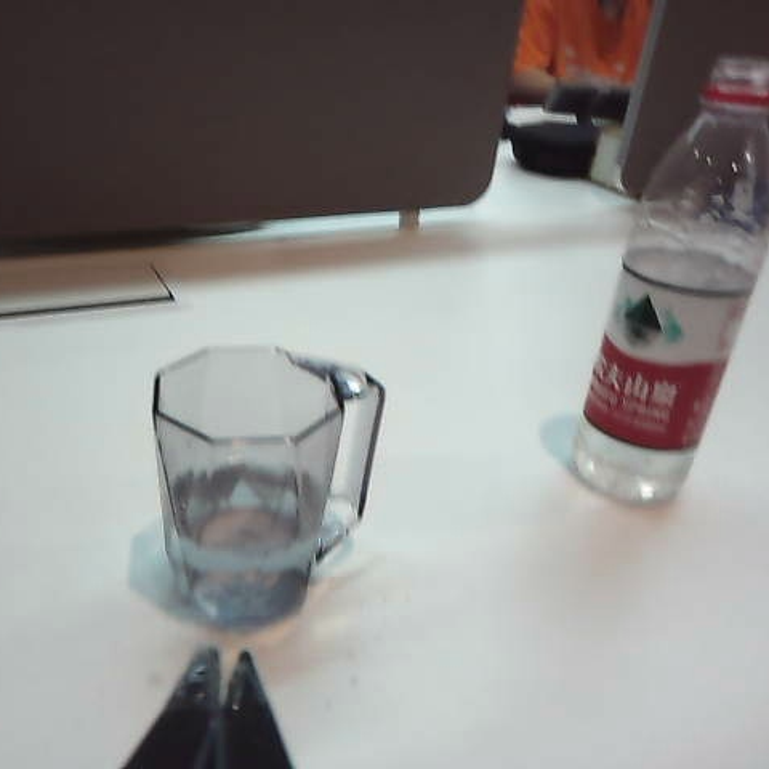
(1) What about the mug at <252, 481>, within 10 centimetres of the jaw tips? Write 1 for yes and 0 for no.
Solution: 0
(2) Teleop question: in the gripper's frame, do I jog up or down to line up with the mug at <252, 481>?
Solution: down
